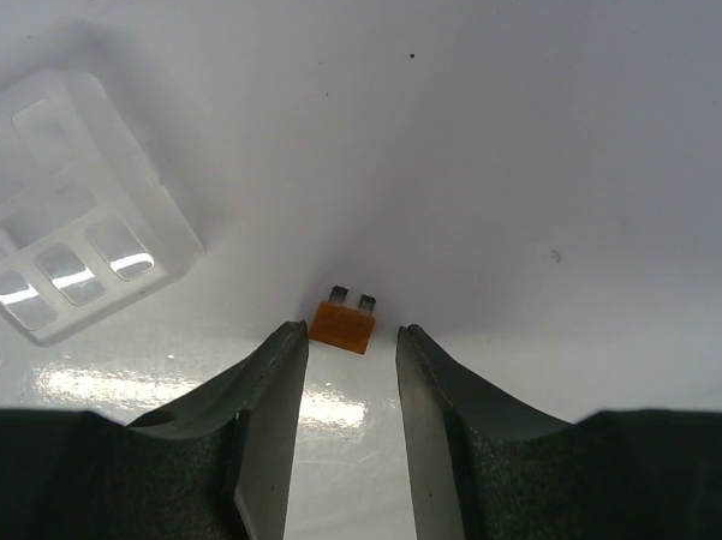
Depth of the surface at (546, 347) minus depth of the surface at (652, 82)? No need to be exact.
=> 24 millimeters
Depth of the surface at (648, 95) minus depth of the surface at (424, 509)? No need to be exact.
=> 42 millimeters
Find the real distance, not the image one, between the surface at (526, 155) and the surface at (424, 509). No need to be exact.
=> 100 millimeters
Camera distance of the surface at (526, 155)? No need to be exact.
=> 138 millimeters
Camera-to-surface at (270, 189) range? No need to be exact.
=> 138 millimeters
